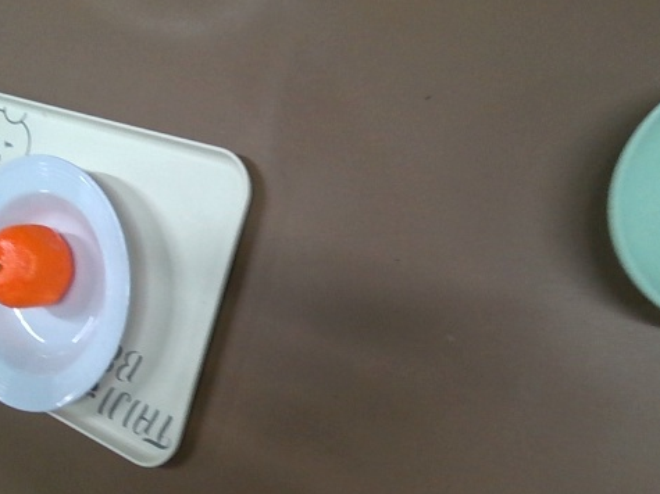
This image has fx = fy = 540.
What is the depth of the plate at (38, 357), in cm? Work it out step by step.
Actual size: about 22.3 cm
Opposite edges: (39, 156), (39, 411)
Apparent size = 411 - 156 = 255 px
Distance = focal length * actual size / apparent size = 540 * 22.3 / 255 = 47.2 cm
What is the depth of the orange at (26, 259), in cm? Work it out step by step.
Actual size: about 7.0 cm
Opposite edges: (26, 225), (26, 307)
Apparent size = 307 - 225 = 82 px
Distance = focal length * actual size / apparent size = 540 * 7.0 / 82 = 46.1 cm
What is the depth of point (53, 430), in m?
0.51
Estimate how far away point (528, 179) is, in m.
0.33
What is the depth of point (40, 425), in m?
0.51
